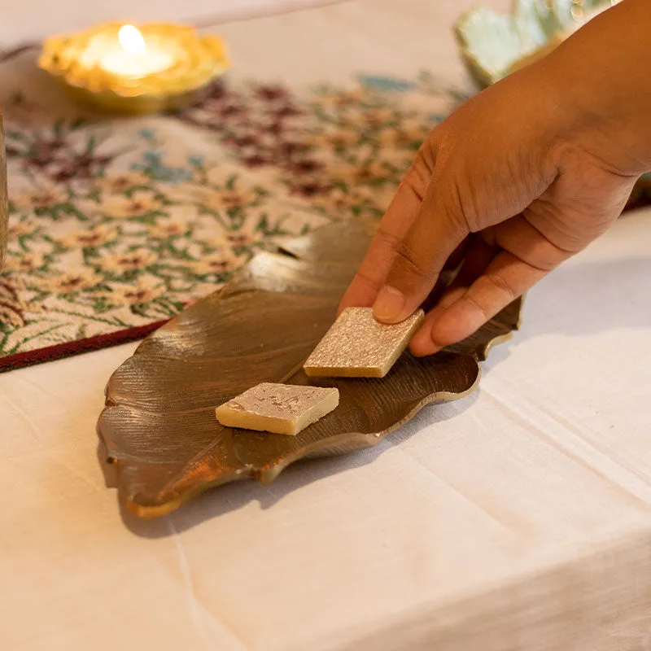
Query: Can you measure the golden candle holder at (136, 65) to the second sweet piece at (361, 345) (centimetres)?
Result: 34.5 centimeters
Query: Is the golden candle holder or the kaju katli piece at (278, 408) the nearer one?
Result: The kaju katli piece
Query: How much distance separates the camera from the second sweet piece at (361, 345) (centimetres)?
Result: 55.8 centimeters
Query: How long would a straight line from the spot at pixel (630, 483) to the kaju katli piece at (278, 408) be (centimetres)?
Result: 14.3 centimeters
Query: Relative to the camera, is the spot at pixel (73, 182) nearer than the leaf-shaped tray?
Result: No
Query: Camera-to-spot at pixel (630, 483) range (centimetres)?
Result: 51.3 centimeters
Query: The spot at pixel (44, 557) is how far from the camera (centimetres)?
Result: 48.1 centimeters
